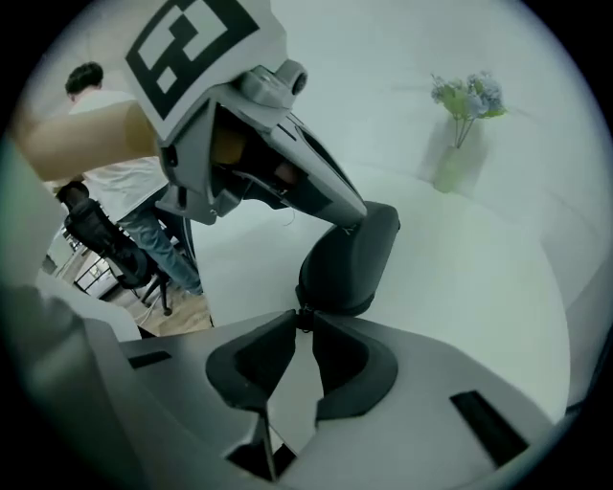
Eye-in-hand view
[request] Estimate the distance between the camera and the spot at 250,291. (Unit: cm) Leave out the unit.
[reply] 15.2
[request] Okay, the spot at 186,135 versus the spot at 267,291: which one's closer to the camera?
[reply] spot at 186,135
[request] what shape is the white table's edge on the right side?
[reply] it's curved, like part of a circle or oval.
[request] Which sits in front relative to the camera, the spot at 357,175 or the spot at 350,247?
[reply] spot at 350,247
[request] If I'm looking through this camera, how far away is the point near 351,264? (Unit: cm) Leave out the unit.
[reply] 10.4
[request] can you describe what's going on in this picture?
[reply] a gripper with dark fingertips is in the foreground, with a smooth dark object at its tips and another grey gripper reaching in from above. behind them is a white table with a vase of bluish flowers. off to the left, someone in a white top and jeans is near a black office chair.
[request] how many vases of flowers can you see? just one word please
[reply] one
